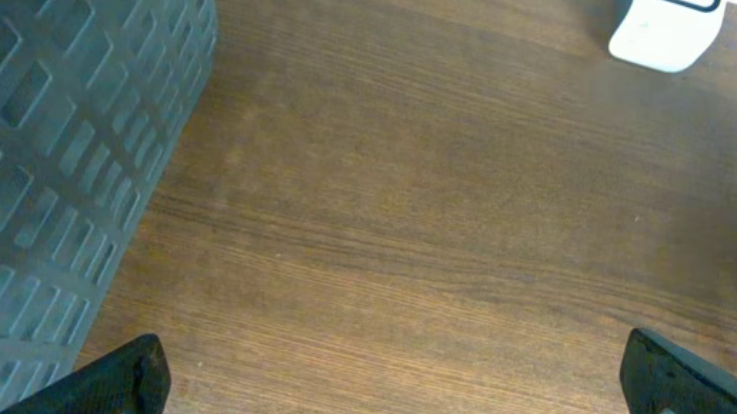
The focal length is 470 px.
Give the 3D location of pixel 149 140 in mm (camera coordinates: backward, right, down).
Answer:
(-319, -147, -45)

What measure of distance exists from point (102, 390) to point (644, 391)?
0.314 ft

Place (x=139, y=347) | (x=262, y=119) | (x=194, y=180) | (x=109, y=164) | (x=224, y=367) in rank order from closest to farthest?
(x=139, y=347) < (x=109, y=164) < (x=224, y=367) < (x=194, y=180) < (x=262, y=119)

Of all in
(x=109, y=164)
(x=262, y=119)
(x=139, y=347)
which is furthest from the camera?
(x=262, y=119)

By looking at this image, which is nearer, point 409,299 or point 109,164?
point 109,164

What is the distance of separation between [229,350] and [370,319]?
0.104 meters

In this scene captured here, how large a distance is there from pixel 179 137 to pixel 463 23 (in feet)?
0.976

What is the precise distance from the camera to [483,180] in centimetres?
40.6

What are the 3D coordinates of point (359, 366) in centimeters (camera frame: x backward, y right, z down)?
(-34.2, -0.6, 11.6)

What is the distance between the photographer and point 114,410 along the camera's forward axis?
0.082m

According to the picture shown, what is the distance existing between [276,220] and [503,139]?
217 millimetres

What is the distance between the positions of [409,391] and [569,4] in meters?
0.436

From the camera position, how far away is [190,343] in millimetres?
340

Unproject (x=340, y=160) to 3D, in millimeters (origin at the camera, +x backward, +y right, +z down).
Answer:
(-401, -23, -40)

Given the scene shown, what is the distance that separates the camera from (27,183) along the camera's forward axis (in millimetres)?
203

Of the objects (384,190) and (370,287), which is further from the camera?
(384,190)

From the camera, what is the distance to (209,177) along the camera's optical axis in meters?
0.386

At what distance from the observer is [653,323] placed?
0.371 m

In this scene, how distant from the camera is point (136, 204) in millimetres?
338

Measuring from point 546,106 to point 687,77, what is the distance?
178mm

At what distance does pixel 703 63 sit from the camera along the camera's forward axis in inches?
18.91

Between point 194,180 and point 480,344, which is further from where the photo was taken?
point 194,180

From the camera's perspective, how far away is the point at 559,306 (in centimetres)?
37.0
